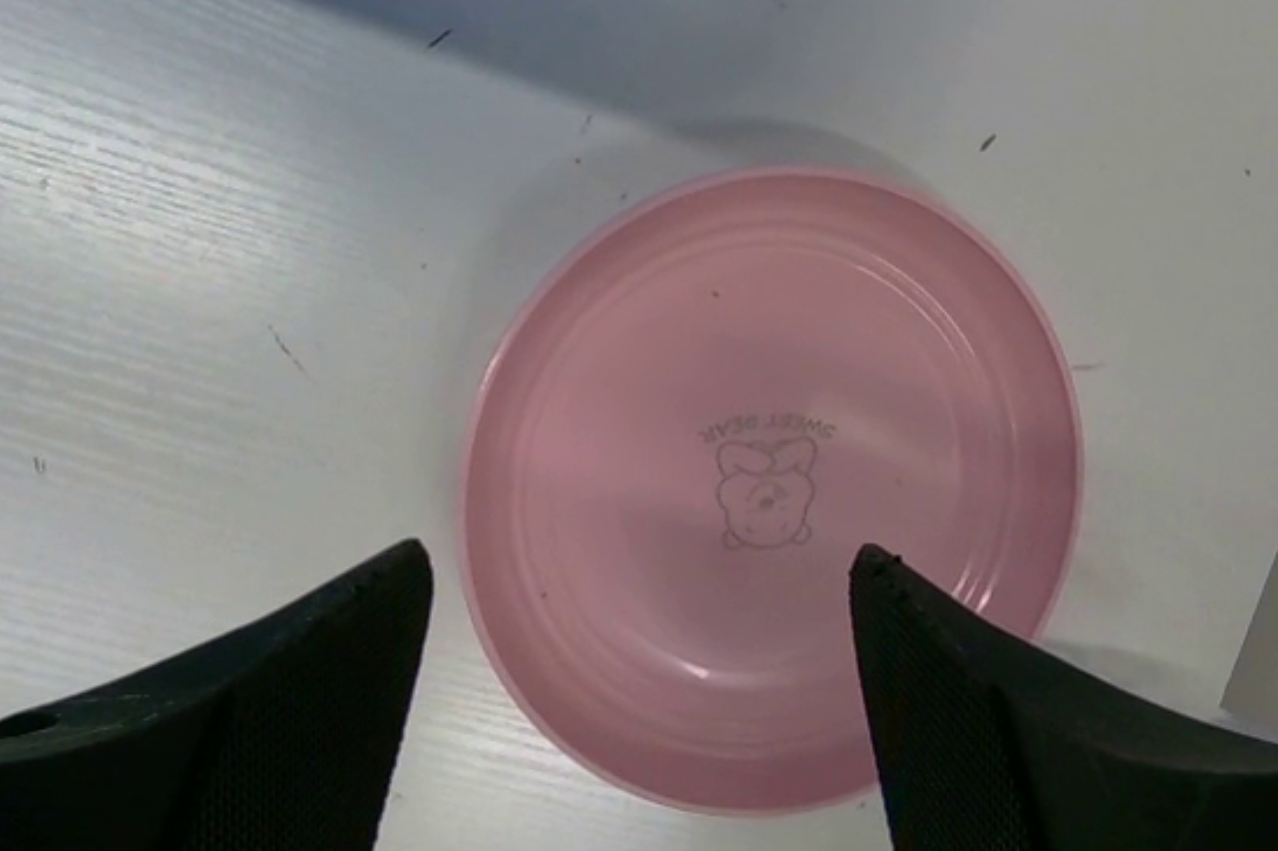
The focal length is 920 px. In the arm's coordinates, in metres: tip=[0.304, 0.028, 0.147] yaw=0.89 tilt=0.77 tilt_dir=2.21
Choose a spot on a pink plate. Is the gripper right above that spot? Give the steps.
Pink plate: at (784, 369)
Going straight down, the gripper lands at: (554, 454)
Gap right in the picture ≈ 0.073 m
Gap up in the picture ≈ 0.026 m
Picture right, in the arm's axes = (cos(yaw), sin(yaw)) = (cos(0.89), sin(0.89)) = (0.629, 0.777)
Picture up, in the arm's axes = (-sin(yaw), cos(yaw)) = (-0.777, 0.629)
Move = gap right × picture right + gap up × picture up = 0.073 × (0.629, 0.777) + 0.026 × (-0.777, 0.629) = (0.026, 0.073) m
Goal = tip + move = (0.304, 0.028) + (0.026, 0.073) = (0.330, 0.101) m
Distance to move = √(0.026² + 0.073²) = 0.077 m
Lined up (within 0.02 m)? 0.077 ≥ 0.02, so no
